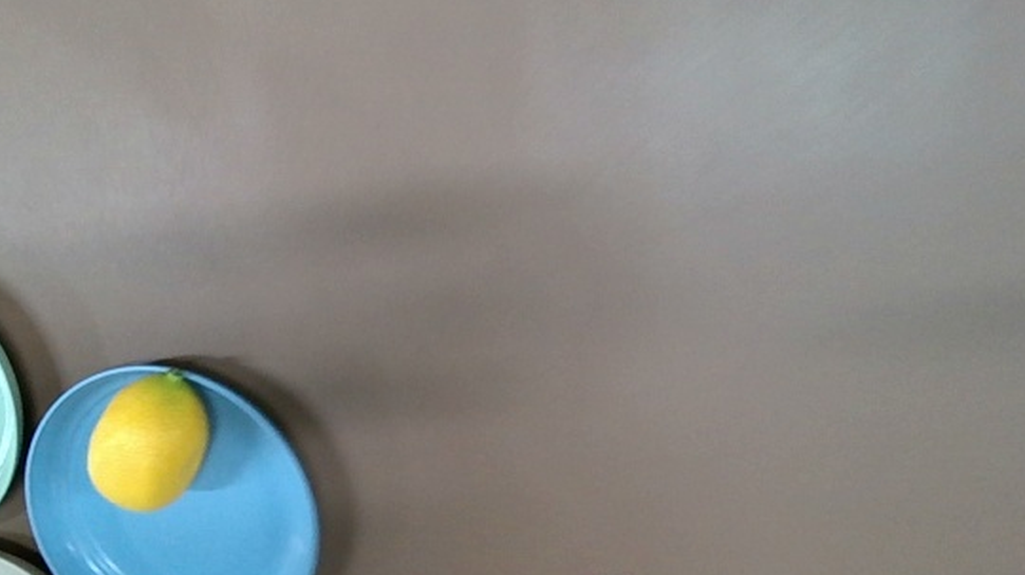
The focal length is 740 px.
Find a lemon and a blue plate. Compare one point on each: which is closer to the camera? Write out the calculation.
Lemon: pixel (149, 439), depth: about 41.7 cm
Blue plate: pixel (228, 553), depth: about 48.0 cm
Comparison: 41.7 < 48.0
Closer to the camera: lemon
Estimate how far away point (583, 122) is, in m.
0.39
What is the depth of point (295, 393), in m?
0.46
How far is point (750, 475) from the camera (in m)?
0.42
